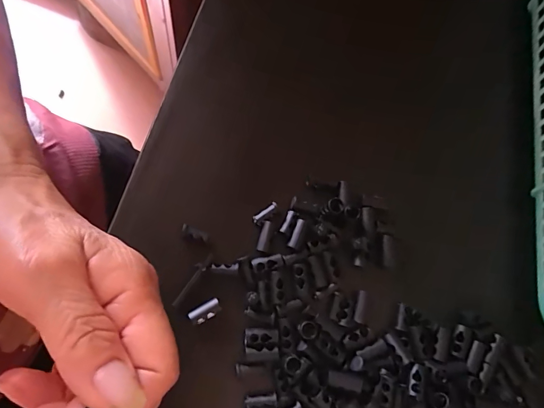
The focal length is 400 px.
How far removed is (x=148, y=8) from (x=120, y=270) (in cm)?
64.6

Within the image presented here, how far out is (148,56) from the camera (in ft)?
2.780

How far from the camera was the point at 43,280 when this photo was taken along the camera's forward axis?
139 mm

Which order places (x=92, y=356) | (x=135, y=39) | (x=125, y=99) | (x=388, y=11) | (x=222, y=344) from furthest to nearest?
(x=125, y=99)
(x=135, y=39)
(x=388, y=11)
(x=222, y=344)
(x=92, y=356)

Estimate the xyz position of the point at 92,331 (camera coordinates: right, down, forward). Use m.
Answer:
(-0.065, 0.046, 0.140)

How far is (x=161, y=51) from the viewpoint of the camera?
764mm

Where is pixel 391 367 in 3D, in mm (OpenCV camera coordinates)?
(66, 91, 225)

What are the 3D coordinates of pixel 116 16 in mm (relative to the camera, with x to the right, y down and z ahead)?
(-334, -401, 836)

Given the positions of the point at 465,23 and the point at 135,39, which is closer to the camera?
the point at 465,23

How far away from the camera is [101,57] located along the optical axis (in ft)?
3.715

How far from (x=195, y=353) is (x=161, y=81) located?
0.793 m

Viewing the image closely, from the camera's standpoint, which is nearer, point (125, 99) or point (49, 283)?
point (49, 283)

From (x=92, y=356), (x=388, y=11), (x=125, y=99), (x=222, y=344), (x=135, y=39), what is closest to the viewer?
(x=92, y=356)

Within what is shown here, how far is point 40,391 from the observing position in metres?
0.159

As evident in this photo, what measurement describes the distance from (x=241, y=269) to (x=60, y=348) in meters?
0.108

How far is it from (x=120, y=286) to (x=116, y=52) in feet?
3.618

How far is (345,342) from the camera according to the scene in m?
0.224

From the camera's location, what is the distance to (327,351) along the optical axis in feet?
0.726

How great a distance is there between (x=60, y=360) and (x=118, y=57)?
1126 mm

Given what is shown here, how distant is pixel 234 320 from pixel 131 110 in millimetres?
1103

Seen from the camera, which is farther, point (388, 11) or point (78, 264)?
point (388, 11)

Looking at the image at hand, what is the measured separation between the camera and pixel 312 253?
0.763 feet

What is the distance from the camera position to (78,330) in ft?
0.451
